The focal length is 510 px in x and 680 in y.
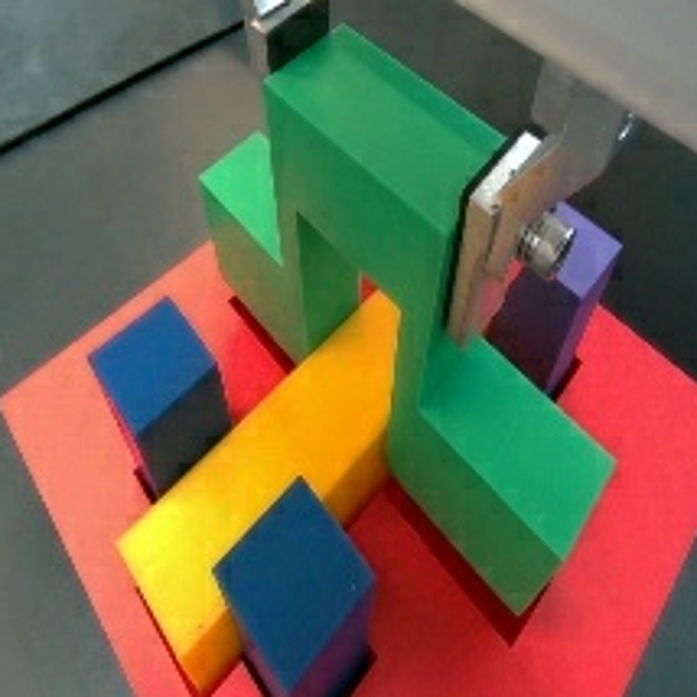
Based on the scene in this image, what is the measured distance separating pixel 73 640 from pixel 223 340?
118 millimetres

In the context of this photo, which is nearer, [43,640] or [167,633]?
[167,633]

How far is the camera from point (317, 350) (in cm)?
19.6

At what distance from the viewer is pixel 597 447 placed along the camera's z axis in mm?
143

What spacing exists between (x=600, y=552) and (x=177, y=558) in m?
0.151

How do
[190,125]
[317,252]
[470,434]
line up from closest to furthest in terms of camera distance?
[470,434], [317,252], [190,125]

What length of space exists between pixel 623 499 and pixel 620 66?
6.76 inches

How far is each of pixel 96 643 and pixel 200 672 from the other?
94 millimetres

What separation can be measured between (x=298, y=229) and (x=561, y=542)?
99 millimetres

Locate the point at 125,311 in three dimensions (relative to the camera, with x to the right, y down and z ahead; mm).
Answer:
(-106, -13, 241)

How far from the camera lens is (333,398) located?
0.610ft

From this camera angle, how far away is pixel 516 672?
17.0 centimetres

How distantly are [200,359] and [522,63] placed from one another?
0.864 ft

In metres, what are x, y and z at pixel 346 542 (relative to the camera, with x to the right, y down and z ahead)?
(0.000, 0.038, 0.134)

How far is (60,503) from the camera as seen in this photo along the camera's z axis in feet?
0.643

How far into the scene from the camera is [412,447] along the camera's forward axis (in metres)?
0.165

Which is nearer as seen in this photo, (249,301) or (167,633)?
(167,633)

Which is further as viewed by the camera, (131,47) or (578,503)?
(131,47)

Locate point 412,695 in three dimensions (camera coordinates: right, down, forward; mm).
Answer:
(21, 85, 167)

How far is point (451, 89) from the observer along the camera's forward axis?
14.51 inches

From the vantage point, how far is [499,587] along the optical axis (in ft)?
0.539

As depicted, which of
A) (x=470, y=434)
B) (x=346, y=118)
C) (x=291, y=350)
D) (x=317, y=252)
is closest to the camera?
(x=346, y=118)

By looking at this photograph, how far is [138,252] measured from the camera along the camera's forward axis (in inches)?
13.19
